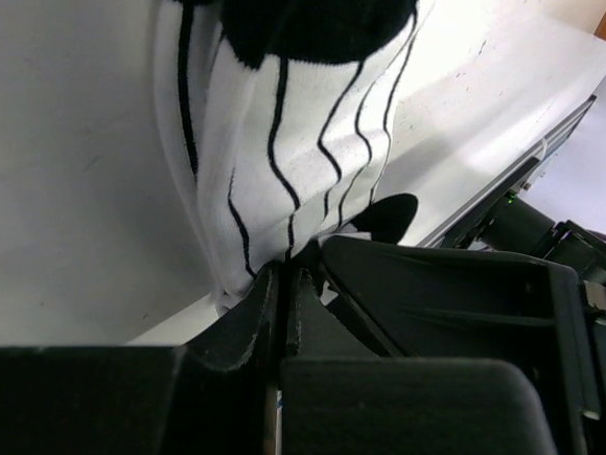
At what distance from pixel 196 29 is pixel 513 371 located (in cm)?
6.9

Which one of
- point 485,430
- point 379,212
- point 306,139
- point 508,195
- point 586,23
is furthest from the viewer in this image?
point 508,195

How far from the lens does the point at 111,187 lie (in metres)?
0.08

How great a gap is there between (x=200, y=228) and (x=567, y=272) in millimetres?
123

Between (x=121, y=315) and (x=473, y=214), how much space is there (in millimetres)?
371

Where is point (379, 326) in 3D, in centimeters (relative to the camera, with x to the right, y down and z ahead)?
(2.5, 3.3, 13.5)

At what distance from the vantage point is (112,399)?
0.03 metres

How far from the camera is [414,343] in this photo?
5.19 inches

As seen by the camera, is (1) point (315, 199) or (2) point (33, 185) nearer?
(2) point (33, 185)

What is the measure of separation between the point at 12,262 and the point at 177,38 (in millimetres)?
53

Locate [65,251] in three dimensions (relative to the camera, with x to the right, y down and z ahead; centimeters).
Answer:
(-5.1, 0.5, 8.7)

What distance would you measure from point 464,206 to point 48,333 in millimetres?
359

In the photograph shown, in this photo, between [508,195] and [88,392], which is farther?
[508,195]

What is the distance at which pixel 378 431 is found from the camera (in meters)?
0.03

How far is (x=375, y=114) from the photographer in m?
0.12

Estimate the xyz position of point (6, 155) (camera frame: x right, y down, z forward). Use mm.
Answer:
(-48, -12, 66)

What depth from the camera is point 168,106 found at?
7.9 cm

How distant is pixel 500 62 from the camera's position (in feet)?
0.67

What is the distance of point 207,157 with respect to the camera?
0.09 metres

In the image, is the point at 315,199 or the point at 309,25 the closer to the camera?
the point at 309,25

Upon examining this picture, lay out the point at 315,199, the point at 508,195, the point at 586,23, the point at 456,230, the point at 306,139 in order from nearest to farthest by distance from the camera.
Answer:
1. the point at 306,139
2. the point at 315,199
3. the point at 586,23
4. the point at 456,230
5. the point at 508,195

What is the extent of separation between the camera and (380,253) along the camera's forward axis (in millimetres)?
150

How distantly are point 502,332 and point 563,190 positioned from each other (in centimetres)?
67.0
